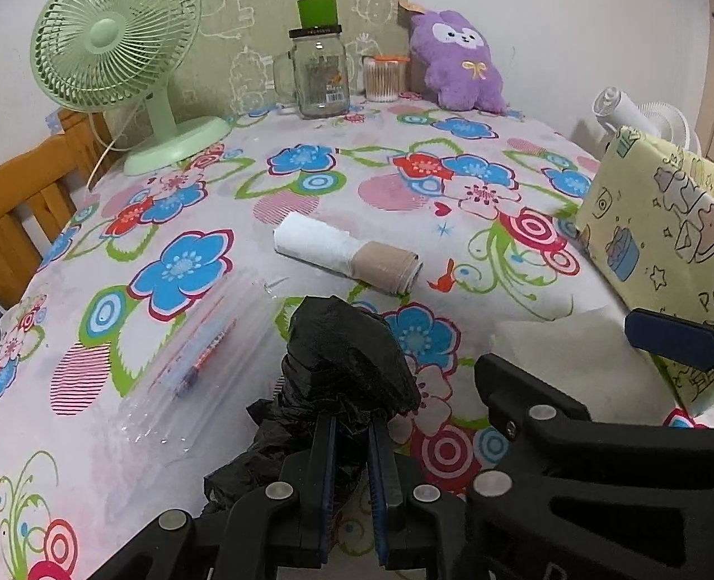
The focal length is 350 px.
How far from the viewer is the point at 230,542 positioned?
5.2 centimetres

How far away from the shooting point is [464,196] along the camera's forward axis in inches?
10.45

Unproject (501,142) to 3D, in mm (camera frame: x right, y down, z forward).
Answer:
(174, -183, 366)

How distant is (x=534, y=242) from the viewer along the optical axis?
0.222 metres

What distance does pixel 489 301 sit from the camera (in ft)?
0.601

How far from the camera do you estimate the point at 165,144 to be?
0.400 m

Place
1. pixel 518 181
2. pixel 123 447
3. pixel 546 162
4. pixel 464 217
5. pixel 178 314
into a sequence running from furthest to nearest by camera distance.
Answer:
pixel 546 162 → pixel 518 181 → pixel 464 217 → pixel 178 314 → pixel 123 447

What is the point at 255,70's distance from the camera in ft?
1.595

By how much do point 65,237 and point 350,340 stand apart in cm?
39.7

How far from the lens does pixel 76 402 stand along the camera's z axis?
0.477ft

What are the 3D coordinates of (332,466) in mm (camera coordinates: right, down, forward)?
(-6, 47, 83)

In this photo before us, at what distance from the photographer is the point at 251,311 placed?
0.186 meters

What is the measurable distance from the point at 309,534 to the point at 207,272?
0.189 meters

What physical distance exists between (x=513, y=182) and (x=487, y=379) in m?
0.244

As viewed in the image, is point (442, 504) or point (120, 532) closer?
point (442, 504)

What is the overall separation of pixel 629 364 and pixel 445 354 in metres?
0.095

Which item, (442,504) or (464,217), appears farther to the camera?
(464,217)

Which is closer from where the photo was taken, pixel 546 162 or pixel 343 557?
pixel 343 557

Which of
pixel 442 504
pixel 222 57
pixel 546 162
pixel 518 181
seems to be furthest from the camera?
pixel 222 57

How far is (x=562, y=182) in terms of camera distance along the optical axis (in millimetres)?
295

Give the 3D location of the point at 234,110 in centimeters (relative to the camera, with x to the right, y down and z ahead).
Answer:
(-21.0, -32.5, 52.5)

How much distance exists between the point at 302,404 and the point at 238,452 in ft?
0.149

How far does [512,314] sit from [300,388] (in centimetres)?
12.4
